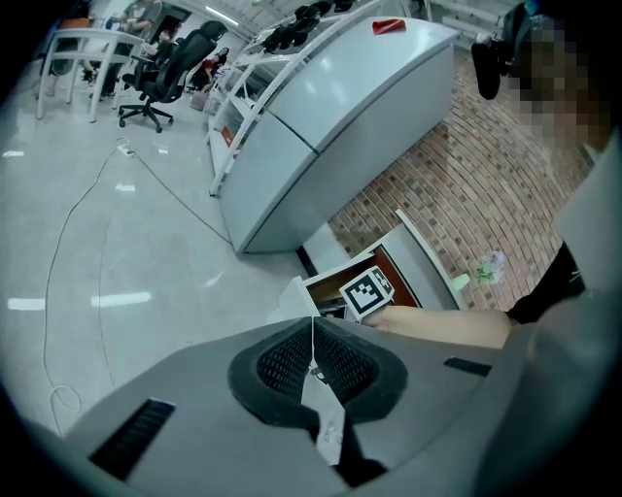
Of the pair the spot at pixel (x=203, y=147) and the spot at pixel (x=219, y=254), the one farther out is the spot at pixel (x=203, y=147).
The spot at pixel (x=395, y=146) lies at a distance from the spot at pixel (x=326, y=282) of about 82.3 centimeters.
Measured from the camera, the spot at pixel (x=299, y=281) is 24.5 centimeters away.
Looking at the spot at pixel (x=326, y=282) and the spot at pixel (x=395, y=146), what sits nearer the lens is the spot at pixel (x=326, y=282).
In camera coordinates, the spot at pixel (x=195, y=137) has a depth of 122.2 centimeters.
Along the camera's viewing axis, the spot at pixel (x=354, y=216) is 104.9 centimeters out.
